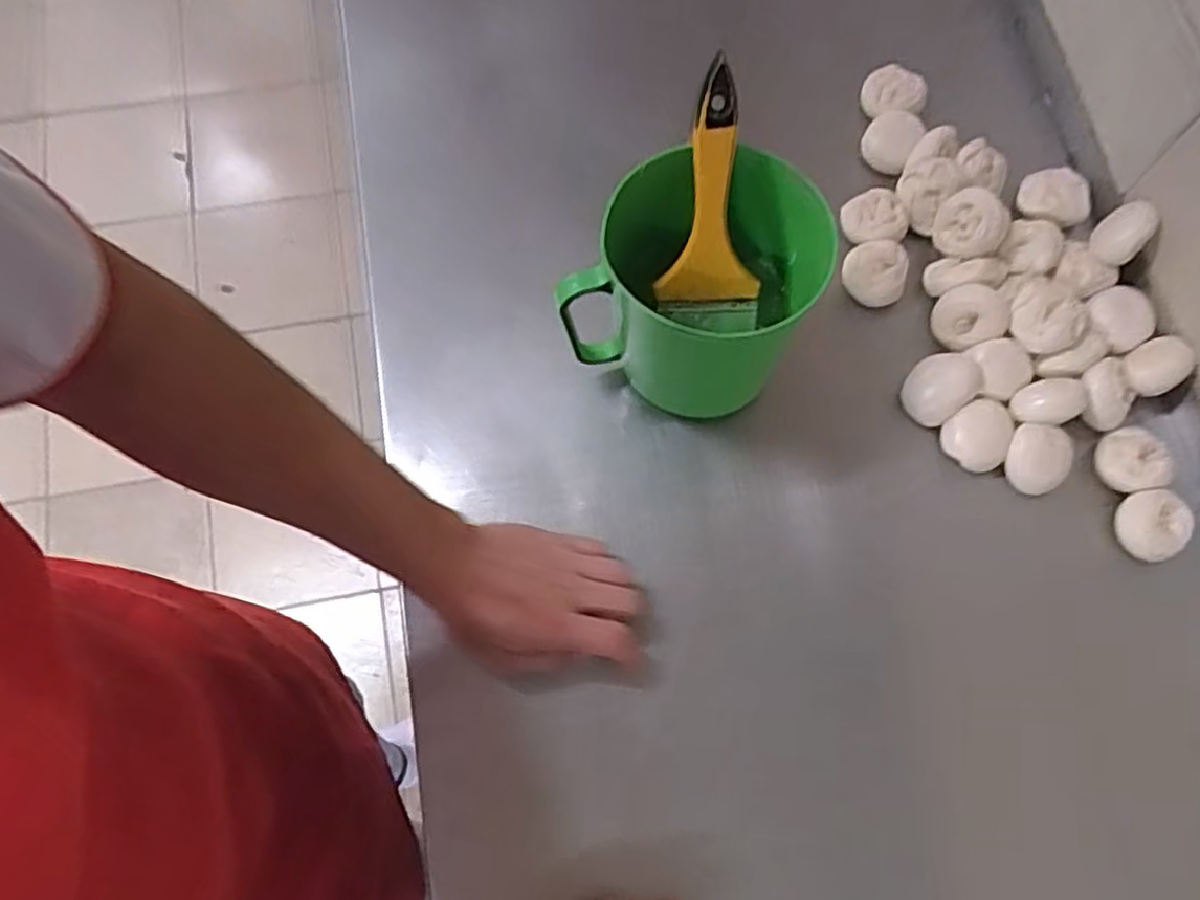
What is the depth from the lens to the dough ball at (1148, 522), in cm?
54.6
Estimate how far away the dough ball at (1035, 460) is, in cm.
55.1
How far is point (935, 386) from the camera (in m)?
0.554
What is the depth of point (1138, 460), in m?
0.538
